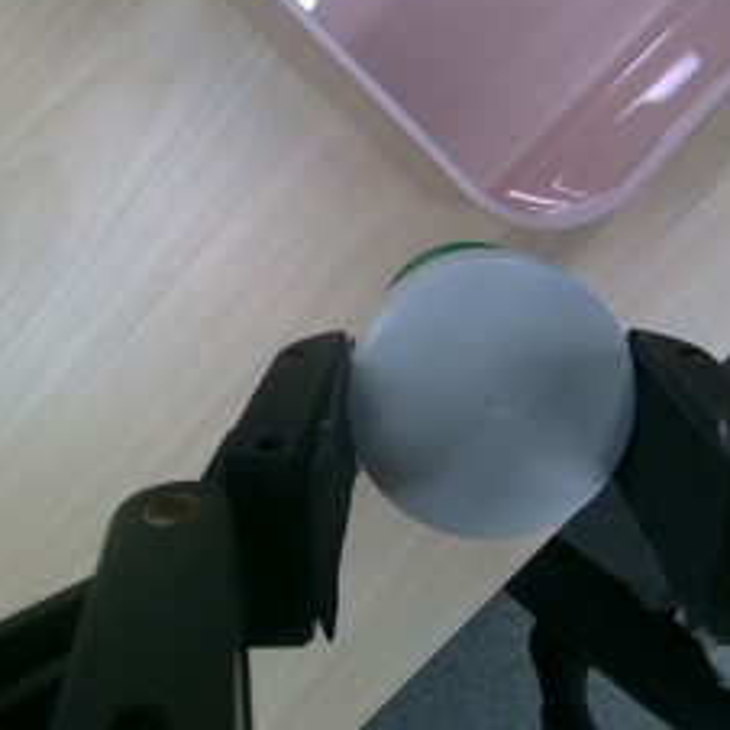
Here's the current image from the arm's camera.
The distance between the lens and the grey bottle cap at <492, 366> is 9.4 centimeters.
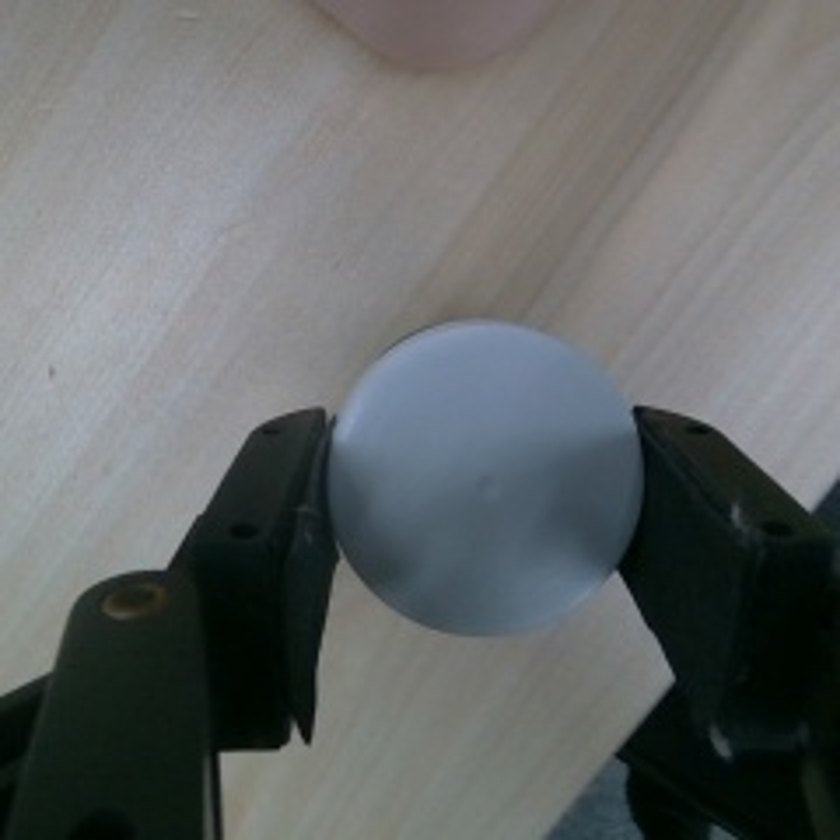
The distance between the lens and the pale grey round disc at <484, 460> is 9.3 centimeters.
